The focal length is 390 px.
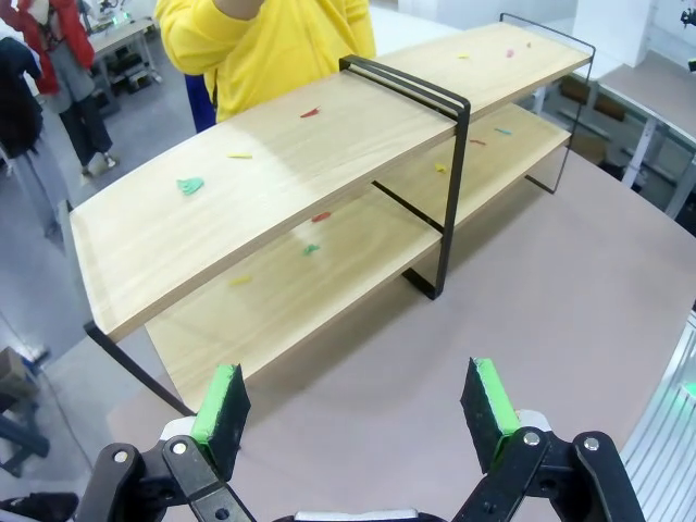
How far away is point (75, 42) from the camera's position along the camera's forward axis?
76.75 inches

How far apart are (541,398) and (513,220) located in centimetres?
39.5

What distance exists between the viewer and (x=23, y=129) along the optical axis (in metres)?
1.734

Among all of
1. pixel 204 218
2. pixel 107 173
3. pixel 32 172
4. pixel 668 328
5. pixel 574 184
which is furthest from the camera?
pixel 107 173

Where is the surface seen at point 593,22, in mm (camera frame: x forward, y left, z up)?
(1230, -1116, 1087)

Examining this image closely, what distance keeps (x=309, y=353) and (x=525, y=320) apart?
0.374 meters

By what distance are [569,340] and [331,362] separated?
1.350 ft

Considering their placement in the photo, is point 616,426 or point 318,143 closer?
point 318,143

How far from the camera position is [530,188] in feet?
2.785

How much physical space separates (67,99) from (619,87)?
3212 mm

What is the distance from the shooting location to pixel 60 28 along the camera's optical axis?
1.792 meters

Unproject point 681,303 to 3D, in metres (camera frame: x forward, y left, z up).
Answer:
(0.613, -0.730, -0.073)

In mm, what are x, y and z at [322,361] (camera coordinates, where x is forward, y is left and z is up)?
(602, 26, -143)

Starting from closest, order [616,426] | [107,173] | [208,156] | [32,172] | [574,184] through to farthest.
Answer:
[208,156]
[616,426]
[574,184]
[32,172]
[107,173]

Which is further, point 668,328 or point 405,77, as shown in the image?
point 668,328

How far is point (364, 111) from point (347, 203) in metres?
0.186

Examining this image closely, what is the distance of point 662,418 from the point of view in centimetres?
48.4

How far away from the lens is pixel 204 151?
0.390 metres

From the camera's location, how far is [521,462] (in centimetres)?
7.9

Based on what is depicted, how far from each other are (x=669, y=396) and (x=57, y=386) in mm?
2213

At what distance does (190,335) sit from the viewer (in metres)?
0.454

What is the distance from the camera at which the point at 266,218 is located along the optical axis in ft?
1.058

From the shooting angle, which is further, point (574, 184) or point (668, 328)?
point (574, 184)
